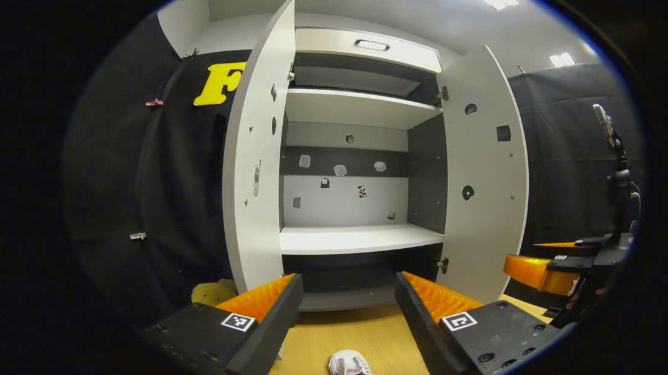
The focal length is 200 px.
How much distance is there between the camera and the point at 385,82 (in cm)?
61.1

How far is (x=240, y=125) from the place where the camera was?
18.5 cm

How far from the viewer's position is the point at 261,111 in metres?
0.251

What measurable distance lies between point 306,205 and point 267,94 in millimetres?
488

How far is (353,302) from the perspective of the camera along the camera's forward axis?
44.8cm

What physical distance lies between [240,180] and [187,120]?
0.881m

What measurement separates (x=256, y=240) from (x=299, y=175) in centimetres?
44.7

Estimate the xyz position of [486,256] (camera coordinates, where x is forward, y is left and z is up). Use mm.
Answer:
(313, -336, -180)

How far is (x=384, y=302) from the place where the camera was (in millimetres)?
442

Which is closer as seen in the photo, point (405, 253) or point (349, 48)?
point (349, 48)

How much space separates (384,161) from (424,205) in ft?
0.819

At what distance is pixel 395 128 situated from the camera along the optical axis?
724 mm

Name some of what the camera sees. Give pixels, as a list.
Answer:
- wooden floor (355, 335)

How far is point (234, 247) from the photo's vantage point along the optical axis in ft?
0.602

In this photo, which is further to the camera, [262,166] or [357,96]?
[357,96]

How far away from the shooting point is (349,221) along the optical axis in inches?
28.11

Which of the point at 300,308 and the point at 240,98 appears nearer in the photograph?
the point at 240,98

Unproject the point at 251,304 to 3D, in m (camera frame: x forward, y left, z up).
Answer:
(0.093, 0.053, -0.083)
